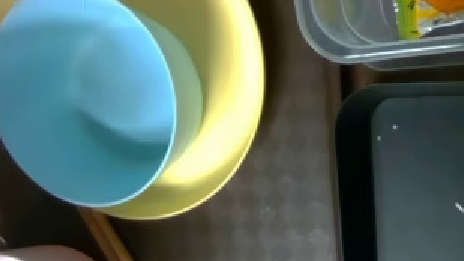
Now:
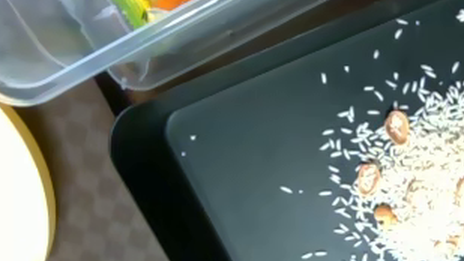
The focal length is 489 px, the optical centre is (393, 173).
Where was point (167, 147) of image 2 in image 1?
[369, 128]
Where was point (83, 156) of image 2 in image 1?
[288, 106]
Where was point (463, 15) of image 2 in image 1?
out of view
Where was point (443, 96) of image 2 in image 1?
out of view
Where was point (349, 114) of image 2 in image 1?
out of view
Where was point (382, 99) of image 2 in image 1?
out of view
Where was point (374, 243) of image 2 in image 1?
out of view
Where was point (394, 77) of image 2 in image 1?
out of view
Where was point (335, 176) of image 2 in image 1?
out of view
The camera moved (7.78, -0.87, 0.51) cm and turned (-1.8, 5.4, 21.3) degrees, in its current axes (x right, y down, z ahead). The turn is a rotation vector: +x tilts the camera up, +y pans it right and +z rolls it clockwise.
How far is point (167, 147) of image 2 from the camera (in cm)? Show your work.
Same point in image 1: (369, 128)
Lens distortion: small
Without the rotation = (369, 128) rotated by (1.8, -5.4, -21.3) degrees = (306, 133)
Disparity in x = 306 - 167 = 139 px
Pixels from centre = 306 - 393 = -87 px
Depth = (focal length * move right - pixels from centre * move ahead) / disparity = (489 * 7.78 - (-87) * 0.51) / 139 = (3804.42 - (-44.37)) / 139 = 3848.79 / 139 = 27.7 cm
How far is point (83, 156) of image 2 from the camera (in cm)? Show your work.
Same point in image 1: (288, 106)
Lens distortion: small
Without the rotation = (288, 106) rotated by (1.8, -5.4, -21.3) degrees = (218, 141)
Disparity in x = 218 - 83 = 135 px
Pixels from centre = 218 - 393 = -175 px
Depth = (focal length * move right - pixels from centre * move ahead) / disparity = (489 * 7.78 - (-175) * 0.51) / 135 = (3804.42 - (-89.25)) / 135 = 3893.67 / 135 = 28.8 cm
